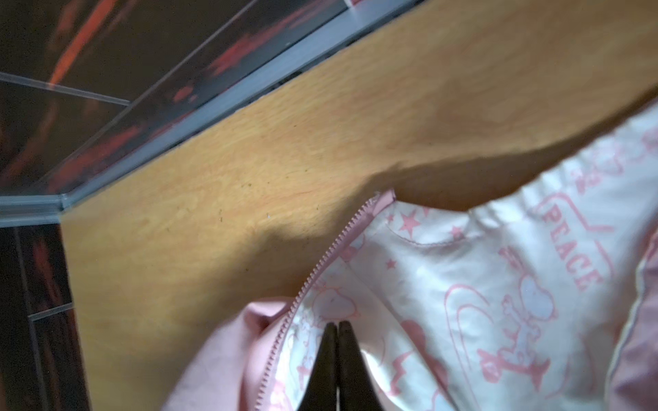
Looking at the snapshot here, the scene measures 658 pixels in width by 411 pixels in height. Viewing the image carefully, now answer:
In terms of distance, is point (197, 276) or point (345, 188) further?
point (197, 276)

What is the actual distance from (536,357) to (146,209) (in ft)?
1.355

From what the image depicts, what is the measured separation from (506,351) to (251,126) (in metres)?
0.246

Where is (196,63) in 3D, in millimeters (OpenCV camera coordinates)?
(-122, -115, 201)

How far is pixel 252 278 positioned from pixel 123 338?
308 mm

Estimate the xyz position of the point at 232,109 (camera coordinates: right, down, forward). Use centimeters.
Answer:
(-10.4, -8.9, 23.2)

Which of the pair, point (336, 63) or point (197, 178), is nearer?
point (336, 63)

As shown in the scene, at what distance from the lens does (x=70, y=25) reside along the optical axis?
14.4 cm

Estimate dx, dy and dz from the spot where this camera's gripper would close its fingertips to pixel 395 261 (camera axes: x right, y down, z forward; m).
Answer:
(0.041, -0.014, 0.058)

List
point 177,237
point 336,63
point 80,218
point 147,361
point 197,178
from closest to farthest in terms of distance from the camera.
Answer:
point 336,63 → point 197,178 → point 177,237 → point 147,361 → point 80,218

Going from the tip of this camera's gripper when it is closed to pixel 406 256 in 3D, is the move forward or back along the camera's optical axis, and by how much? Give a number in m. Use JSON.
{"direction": "forward", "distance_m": 0.056}

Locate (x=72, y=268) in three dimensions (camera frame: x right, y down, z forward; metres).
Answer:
(-0.493, 0.114, 0.430)

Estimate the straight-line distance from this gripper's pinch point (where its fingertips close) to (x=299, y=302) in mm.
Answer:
51

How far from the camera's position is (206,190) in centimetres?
25.3

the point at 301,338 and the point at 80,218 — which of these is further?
the point at 80,218

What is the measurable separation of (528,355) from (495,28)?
0.174 meters

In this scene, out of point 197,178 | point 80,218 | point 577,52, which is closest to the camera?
point 577,52

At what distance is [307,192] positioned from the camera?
0.640 ft

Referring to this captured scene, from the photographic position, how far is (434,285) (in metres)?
0.143

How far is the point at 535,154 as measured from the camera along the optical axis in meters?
0.128

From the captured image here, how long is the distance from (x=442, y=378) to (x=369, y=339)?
0.052 meters

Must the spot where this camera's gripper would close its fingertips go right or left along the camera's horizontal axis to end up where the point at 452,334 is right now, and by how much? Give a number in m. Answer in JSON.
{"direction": "right", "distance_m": 0.071}

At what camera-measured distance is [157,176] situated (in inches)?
11.52

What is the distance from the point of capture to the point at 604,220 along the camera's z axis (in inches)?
4.44

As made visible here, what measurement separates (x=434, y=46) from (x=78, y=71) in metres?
0.265

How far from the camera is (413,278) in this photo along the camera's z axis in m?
0.147

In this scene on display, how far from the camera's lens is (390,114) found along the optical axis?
0.531 feet
